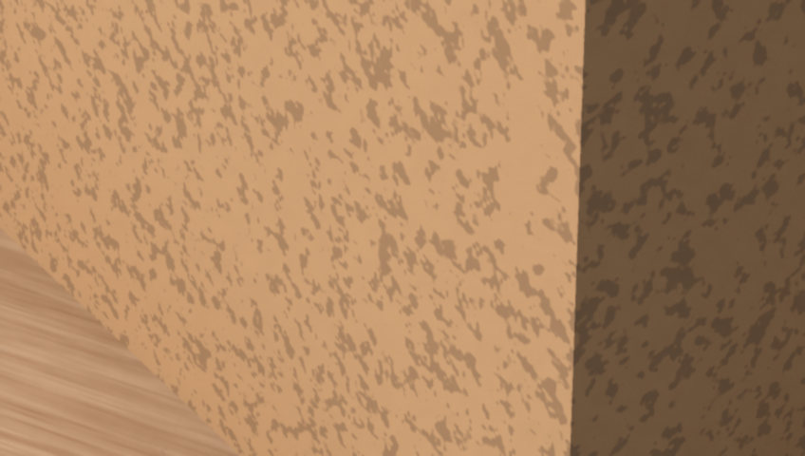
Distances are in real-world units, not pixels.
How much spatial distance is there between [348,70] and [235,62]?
0.040 metres

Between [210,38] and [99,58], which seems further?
[99,58]

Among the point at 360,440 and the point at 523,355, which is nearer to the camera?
the point at 523,355

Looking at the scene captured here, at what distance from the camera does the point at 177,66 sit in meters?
0.438

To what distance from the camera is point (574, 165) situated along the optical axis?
337 millimetres

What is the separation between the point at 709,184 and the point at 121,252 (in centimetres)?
17.8

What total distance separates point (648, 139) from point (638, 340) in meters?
0.039

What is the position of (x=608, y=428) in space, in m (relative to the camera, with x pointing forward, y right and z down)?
(0.371, 0.034, 0.033)

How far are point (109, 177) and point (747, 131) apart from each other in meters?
0.175

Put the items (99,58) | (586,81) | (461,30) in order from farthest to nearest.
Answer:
1. (99,58)
2. (461,30)
3. (586,81)

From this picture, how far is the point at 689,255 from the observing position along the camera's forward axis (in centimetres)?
36.3

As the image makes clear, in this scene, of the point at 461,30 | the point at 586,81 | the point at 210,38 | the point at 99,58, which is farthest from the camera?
the point at 99,58

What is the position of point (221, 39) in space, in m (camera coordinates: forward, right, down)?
(0.418, -0.034, -0.035)

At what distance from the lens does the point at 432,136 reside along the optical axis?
368 mm

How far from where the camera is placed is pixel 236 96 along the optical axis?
0.421 metres

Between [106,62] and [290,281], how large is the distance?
69 mm

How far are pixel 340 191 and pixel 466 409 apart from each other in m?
0.045

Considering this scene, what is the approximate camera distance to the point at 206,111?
0.435 meters

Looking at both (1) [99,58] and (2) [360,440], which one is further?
(1) [99,58]

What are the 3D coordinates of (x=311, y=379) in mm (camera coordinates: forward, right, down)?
(438, -18, 30)

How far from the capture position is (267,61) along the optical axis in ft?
1.333

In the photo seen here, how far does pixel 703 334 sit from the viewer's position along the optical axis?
37.5 centimetres

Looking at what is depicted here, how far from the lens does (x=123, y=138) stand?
472 mm
